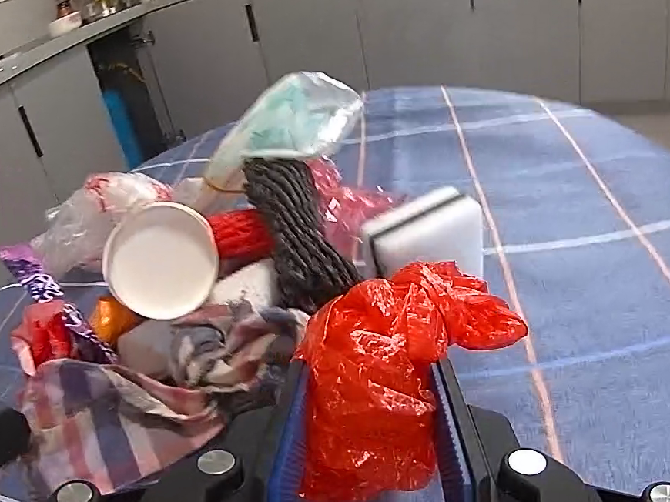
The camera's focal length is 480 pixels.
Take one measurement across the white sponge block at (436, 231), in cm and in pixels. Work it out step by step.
Actual span ≈ 6.1 cm
Opposite edges: (362, 230), (483, 232)
Span in pixels = √((483 - 362)² + (232 - 230)²) = 121 px
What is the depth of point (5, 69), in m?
0.849
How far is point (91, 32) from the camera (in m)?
1.215
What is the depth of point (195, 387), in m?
0.193
